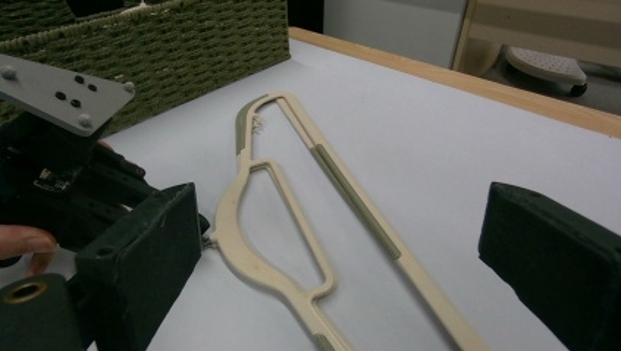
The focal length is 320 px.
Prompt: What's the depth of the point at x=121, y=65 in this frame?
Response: 36.0 cm

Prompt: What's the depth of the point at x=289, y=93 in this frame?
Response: 43.2 cm

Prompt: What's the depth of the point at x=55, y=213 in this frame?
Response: 18.1 cm

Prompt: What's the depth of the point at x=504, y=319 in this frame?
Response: 20.0 cm

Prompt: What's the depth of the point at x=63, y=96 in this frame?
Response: 17.6 cm

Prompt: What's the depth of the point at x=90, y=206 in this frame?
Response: 19.8 cm

